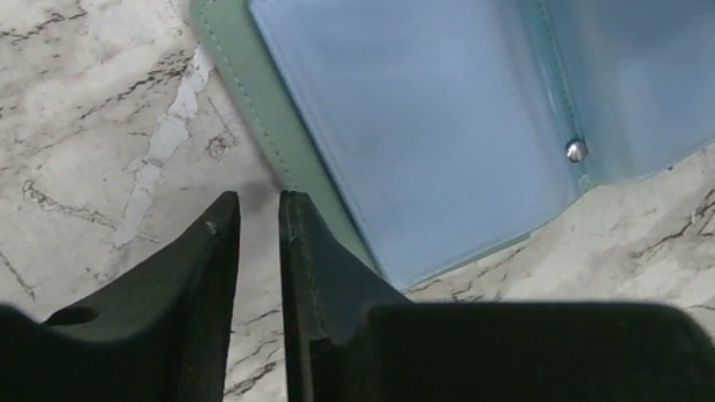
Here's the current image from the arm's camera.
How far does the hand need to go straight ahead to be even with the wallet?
around 0.031 m
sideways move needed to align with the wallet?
0.059 m right
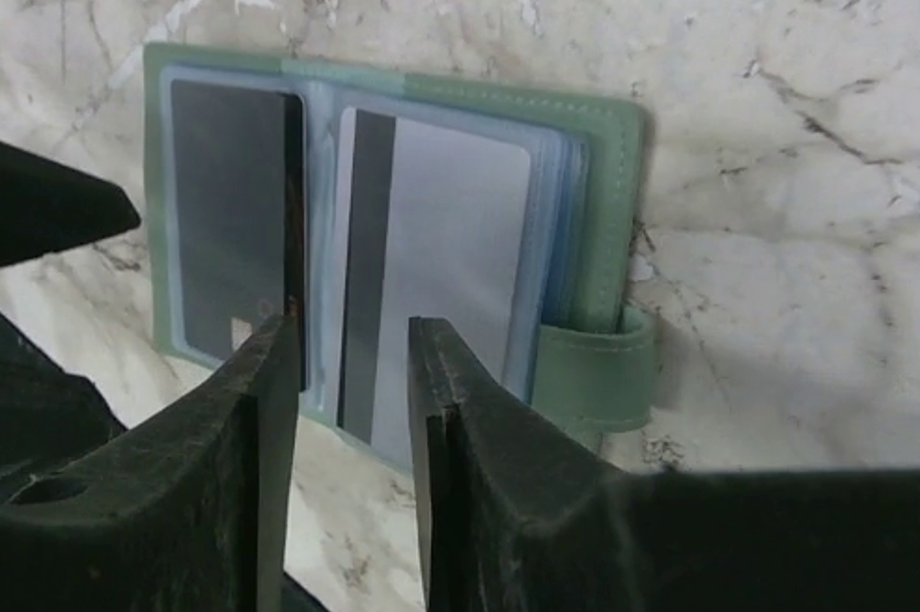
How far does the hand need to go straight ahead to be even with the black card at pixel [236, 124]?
around 0.087 m
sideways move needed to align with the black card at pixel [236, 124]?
0.036 m left
